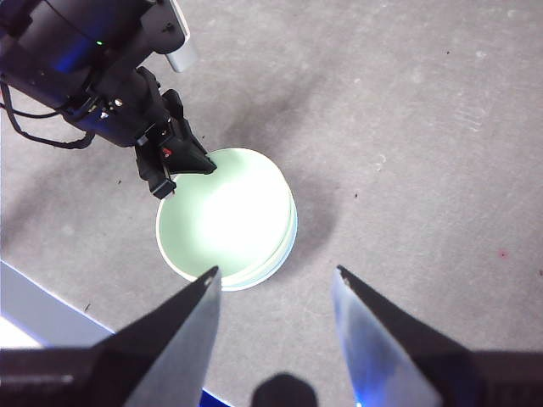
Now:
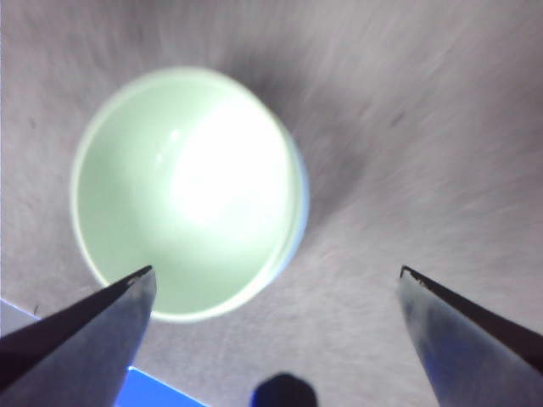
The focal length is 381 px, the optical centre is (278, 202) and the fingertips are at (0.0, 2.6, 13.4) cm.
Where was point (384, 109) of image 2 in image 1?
[348, 190]
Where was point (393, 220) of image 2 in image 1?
[348, 257]
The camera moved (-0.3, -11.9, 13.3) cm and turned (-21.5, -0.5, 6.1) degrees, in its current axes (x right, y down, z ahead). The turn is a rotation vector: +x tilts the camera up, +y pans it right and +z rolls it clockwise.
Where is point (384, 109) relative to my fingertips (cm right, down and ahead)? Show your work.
In image 1: (348, 190)
Lens distortion: small
Without the rotation = (348, 190) rotated by (21.5, 0.5, -6.1) degrees = (348, 29)
Parallax in y = 29 - 109 = -80 px
Pixels from centre = 29 - 202 = -173 px
Depth = (focal length × move down - pixels from centre × move ahead) / parallax = (381 × (-11.9) - (-173) × 13.3) / (-80) = (-4533.9 - (-2300.9)) / (-80) = -2233 / (-80) = 27.9 cm
Right of the camera = (x - centre x) × depth / focal length = (384 - 278) × 27.9 / 381 = 7.8 cm
Down from the camera = (y - centre y) × depth / focal length = (109 - 202) × 27.9 / 381 = -6.8 cm
From the fingertips = (right, down, depth) - fingertips = (7.8, -6.8, 27.9) - (0.0, 2.6, 13.4) = (7.8, -9.4, 14.5) cm
If I closed now, would that point be between the fingertips? no
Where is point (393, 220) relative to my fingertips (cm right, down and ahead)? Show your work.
In image 1: (348, 257)
Lens distortion: small
Without the rotation = (348, 257) rotated by (21.5, 0.5, -6.1) degrees = (351, 104)
Parallax in y = 104 - 220 = -116 px
Pixels from centre = 104 - 202 = -98 px
Depth = (focal length × move down - pixels from centre × move ahead) / parallax = (381 × (-11.9) - (-98) × 13.3) / (-116) = (-4533.9 - (-1303.4)) / (-116) = -3230.5 / (-116) = 27.8 cm
Right of the camera = (x - centre x) × depth / focal length = (393 - 278) × 27.8 / 381 = 8.4 cm
Down from the camera = (y - centre y) × depth / focal length = (220 - 202) × 27.8 / 381 = 1.3 cm
From the fingertips = (right, down, depth) - fingertips = (8.4, 1.3, 27.8) - (0.0, 2.6, 13.4) = (8.4, -1.3, 14.4) cm
If I closed now, would that point be between the fingertips? no
